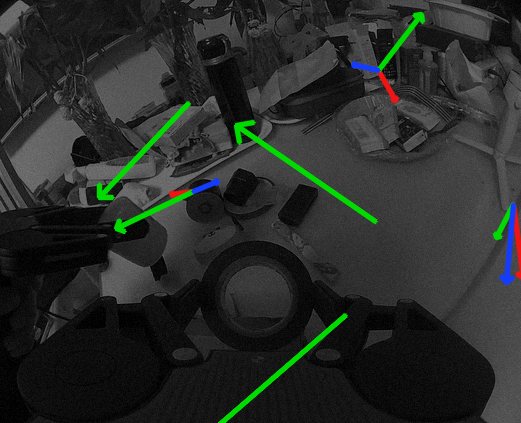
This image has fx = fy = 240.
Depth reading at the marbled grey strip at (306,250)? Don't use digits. thirty centimetres
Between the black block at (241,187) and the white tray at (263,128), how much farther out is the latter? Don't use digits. fourteen centimetres
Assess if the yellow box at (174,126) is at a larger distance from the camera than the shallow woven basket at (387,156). yes
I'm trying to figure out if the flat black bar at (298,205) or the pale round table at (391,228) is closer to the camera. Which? the pale round table
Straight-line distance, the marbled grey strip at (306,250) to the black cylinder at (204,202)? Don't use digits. seventeen centimetres
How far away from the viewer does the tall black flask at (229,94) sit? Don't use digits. forty-two centimetres
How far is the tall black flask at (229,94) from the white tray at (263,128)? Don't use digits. eleven centimetres
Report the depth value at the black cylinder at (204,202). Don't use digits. thirty-six centimetres
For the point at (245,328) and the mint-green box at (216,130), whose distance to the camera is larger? the mint-green box at (216,130)
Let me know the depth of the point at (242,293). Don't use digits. twenty-nine centimetres
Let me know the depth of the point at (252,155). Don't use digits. forty-seven centimetres
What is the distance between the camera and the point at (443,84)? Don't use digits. forty centimetres
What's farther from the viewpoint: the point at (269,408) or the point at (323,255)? the point at (323,255)
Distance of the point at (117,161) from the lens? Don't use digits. forty-seven centimetres
